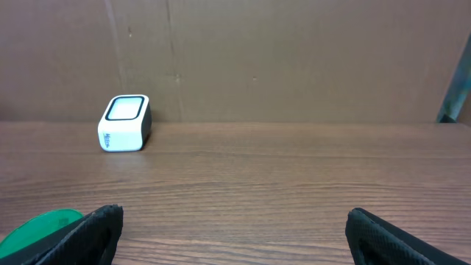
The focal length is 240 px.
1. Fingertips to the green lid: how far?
About 22.4 cm
